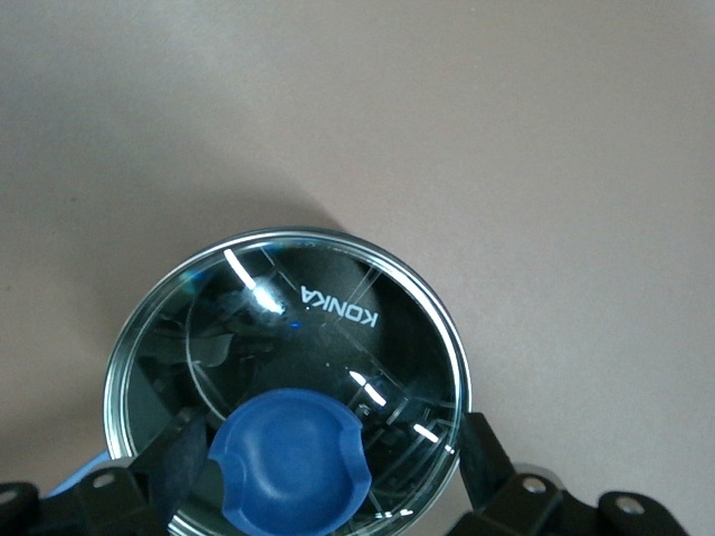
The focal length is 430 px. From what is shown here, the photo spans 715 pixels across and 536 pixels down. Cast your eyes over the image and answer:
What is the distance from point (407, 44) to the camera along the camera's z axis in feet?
0.867

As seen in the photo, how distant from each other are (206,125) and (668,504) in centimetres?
44.4

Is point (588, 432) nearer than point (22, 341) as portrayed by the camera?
No

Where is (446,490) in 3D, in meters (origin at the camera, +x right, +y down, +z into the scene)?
(0.063, 0.161, 0.318)

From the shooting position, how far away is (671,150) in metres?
0.295

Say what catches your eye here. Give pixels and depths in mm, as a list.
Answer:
- blue knob (289, 460): 165 mm

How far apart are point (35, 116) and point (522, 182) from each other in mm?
299

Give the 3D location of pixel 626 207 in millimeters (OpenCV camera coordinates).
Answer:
(184, -46, 298)

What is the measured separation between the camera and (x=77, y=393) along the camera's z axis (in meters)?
0.275

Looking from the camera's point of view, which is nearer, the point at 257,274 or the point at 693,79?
the point at 257,274

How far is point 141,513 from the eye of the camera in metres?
0.086

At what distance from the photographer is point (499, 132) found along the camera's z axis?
0.280 m

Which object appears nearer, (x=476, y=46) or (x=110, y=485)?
(x=110, y=485)

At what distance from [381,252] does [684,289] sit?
25.5 centimetres

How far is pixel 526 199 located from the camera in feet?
0.950

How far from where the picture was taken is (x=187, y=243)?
268mm

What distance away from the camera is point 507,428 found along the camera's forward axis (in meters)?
0.316

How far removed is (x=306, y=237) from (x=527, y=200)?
16.9 cm
